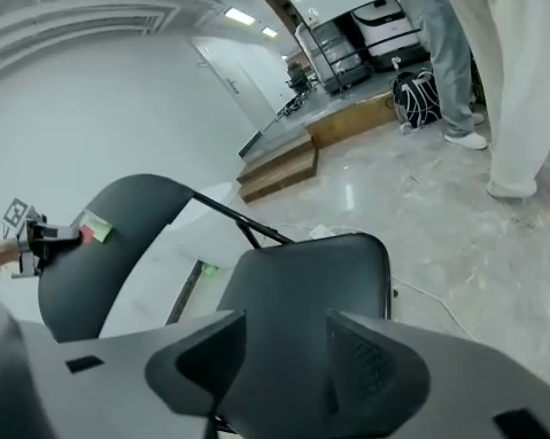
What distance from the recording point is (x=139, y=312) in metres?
0.972

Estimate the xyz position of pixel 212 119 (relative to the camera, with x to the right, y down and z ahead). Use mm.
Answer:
(-828, -1335, 2088)

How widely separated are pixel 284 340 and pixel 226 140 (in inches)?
95.45

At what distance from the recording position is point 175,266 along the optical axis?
1.299 meters

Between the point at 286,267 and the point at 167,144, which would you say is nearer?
the point at 286,267

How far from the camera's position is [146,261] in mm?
1129

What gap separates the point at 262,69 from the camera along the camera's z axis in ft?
12.862

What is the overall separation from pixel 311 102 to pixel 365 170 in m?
2.193

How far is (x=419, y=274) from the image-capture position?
50.5cm

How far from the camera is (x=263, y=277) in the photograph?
14.99 inches

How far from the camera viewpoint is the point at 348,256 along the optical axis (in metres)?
0.290

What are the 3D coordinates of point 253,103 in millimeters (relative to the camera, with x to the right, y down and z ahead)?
(-427, -2238, 3010)

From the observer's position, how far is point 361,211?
88.5cm

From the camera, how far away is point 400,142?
1.066 meters

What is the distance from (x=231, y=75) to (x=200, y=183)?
2.532 meters

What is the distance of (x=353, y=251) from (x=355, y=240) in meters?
0.026

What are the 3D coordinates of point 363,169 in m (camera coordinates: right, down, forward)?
(0.619, -0.360, 1.121)

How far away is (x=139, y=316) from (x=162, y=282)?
31.2cm

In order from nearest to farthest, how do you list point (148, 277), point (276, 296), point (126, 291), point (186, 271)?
point (276, 296)
point (126, 291)
point (148, 277)
point (186, 271)

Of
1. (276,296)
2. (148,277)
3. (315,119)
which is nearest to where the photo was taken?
(276,296)

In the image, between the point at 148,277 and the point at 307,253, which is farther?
the point at 148,277

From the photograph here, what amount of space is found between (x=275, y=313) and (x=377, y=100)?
1810 millimetres

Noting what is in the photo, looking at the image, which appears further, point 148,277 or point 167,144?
point 167,144
